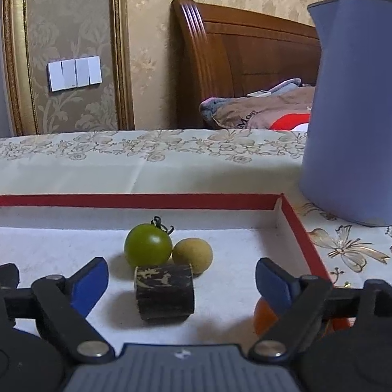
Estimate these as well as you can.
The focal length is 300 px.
* **the spot at x=273, y=248 z distance from camera (mm):** 244
* **sensor-to-spot at x=219, y=152 distance (mm):** 447
* **nearer item, the tall lilac kettle seen at x=376, y=115 vs the green tomato seen at x=148, y=245:** green tomato
